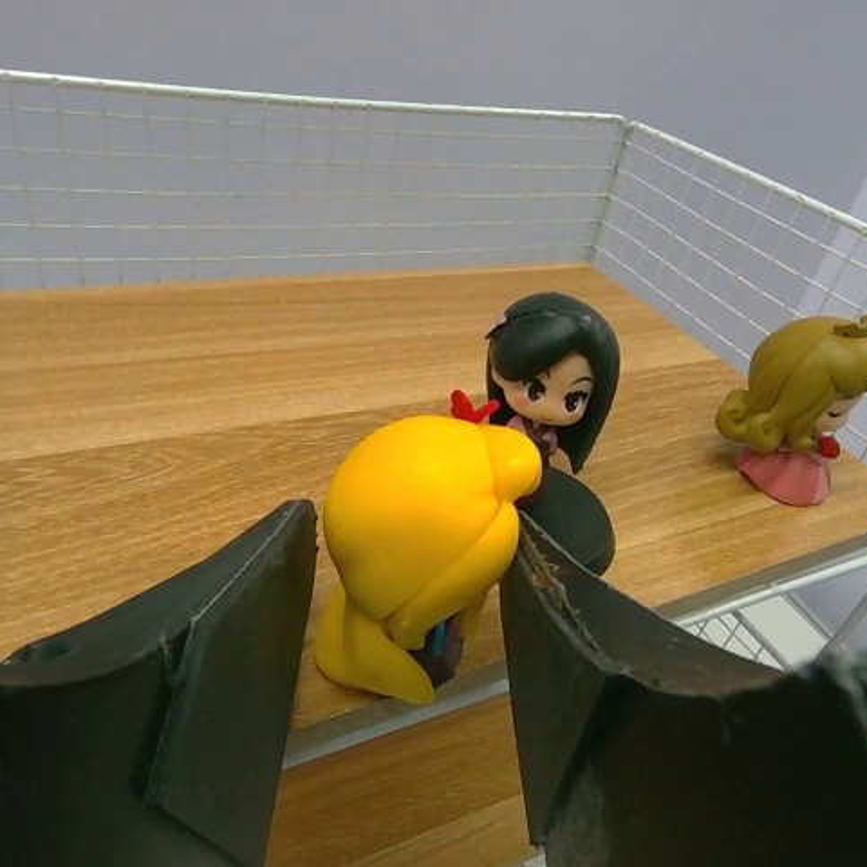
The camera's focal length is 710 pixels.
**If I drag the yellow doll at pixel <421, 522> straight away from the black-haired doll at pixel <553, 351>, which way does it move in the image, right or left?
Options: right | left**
left

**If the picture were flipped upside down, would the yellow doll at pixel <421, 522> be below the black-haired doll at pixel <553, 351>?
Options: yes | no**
no

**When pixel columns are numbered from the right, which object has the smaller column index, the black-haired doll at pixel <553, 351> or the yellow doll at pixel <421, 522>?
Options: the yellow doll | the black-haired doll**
the black-haired doll

